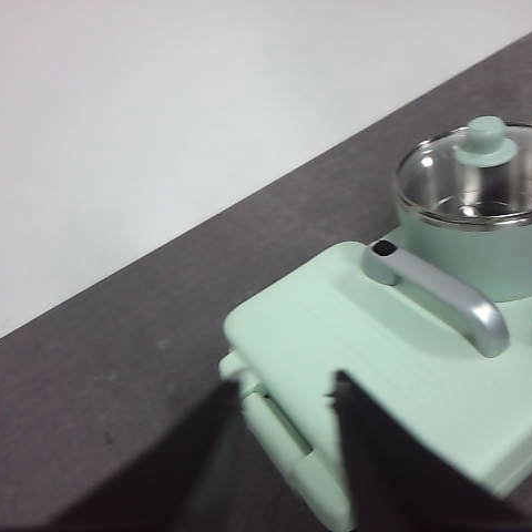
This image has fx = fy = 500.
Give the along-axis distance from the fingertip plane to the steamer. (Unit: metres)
around 0.268 metres
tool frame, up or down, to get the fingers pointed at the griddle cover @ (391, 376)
down
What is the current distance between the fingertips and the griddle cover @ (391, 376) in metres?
around 0.261 metres
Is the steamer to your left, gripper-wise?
no
